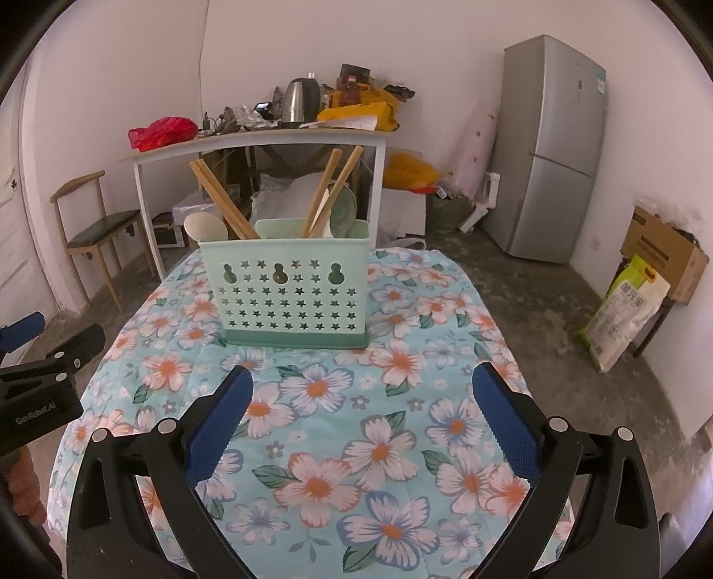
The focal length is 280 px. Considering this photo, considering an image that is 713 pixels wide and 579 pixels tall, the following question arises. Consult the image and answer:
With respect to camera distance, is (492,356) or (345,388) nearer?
(345,388)

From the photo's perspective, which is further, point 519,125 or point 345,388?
point 519,125

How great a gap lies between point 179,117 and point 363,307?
50.19 inches

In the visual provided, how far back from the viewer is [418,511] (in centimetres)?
17.0

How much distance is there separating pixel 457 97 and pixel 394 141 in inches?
24.96

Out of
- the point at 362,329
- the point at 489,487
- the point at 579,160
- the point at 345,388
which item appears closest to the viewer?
the point at 489,487

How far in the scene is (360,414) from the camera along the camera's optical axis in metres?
0.25

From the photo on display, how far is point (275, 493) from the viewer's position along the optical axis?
17.4 cm

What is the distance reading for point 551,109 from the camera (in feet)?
3.59

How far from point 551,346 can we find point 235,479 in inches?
51.65

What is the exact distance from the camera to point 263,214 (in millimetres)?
1283

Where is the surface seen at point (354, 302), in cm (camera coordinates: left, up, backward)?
(1.1, -1.1, -30.2)

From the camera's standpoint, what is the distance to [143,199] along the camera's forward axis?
93.1 centimetres

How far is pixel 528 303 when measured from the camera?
1316 millimetres

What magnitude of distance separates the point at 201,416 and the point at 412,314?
332mm

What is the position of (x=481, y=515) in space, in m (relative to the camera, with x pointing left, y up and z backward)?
(-0.103, -0.197, -0.166)

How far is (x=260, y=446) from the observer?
0.687ft

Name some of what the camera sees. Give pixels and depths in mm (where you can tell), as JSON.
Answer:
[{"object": "white spoon", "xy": [206, 227], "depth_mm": 280}, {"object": "grey fridge", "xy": [553, 147], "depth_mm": 1235}, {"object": "printed sack", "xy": [624, 312]}, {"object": "cardboard box", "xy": [660, 254]}, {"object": "red bag", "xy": [163, 132], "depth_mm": 770}, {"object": "pale green spoon", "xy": [343, 207], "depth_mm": 266}]
